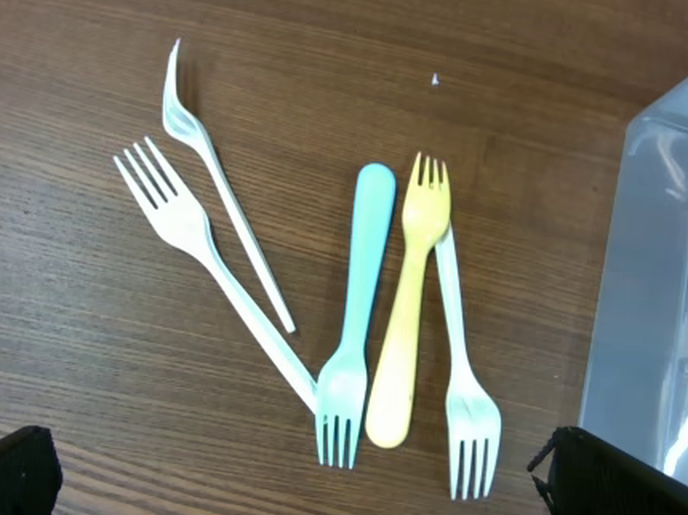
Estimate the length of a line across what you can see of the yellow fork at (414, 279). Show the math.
Actual size: about 15.9 cm
Edge pixels: (384, 447), (436, 161)
Apparent size = sqrt((436 - 384)^2 + (447 - 161)^2) = 291 px
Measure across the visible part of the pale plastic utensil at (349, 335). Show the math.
Actual size: about 15.9 cm
Edge pixels: (330, 464), (375, 163)
Apparent size = sqrt((375 - 330)^2 + (464 - 163)^2) = 304 px
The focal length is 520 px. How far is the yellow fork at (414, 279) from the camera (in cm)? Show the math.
Distance from the camera = focal length * actual size / apparent size = 520 * 15.9 / 291 = 28.4 cm
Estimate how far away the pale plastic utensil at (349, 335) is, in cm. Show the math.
Distance from the camera = focal length * actual size / apparent size = 520 * 15.9 / 304 = 27.2 cm
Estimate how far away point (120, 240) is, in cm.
26.8
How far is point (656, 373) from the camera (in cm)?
24.1
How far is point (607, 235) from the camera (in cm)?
29.9
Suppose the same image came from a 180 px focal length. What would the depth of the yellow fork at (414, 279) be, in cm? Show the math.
Distance from the camera = focal length * actual size / apparent size = 180 * 15.9 / 291 = 9.8 cm
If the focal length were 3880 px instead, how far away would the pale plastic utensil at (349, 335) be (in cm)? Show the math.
Distance from the camera = focal length * actual size / apparent size = 3880 * 15.9 / 304 = 202.9 cm
